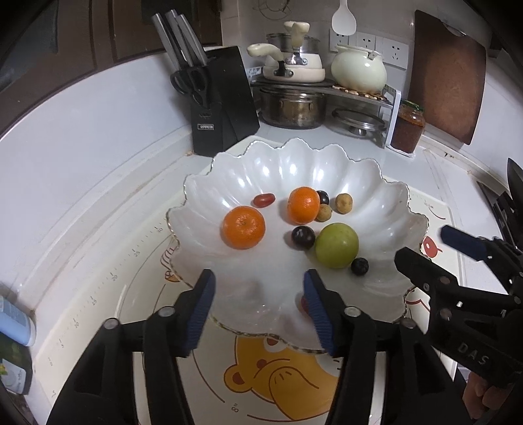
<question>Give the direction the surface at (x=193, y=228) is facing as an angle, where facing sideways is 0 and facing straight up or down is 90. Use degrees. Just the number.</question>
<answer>31</answer>
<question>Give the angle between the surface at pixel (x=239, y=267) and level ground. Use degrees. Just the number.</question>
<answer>13</answer>
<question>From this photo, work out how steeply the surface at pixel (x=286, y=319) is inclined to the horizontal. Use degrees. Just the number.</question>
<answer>53</answer>
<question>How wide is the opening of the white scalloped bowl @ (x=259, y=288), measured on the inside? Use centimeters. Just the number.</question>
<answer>27</answer>
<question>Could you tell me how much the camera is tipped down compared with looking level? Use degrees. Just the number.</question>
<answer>44</answer>
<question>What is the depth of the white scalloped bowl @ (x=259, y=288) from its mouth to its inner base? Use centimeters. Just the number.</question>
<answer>6</answer>
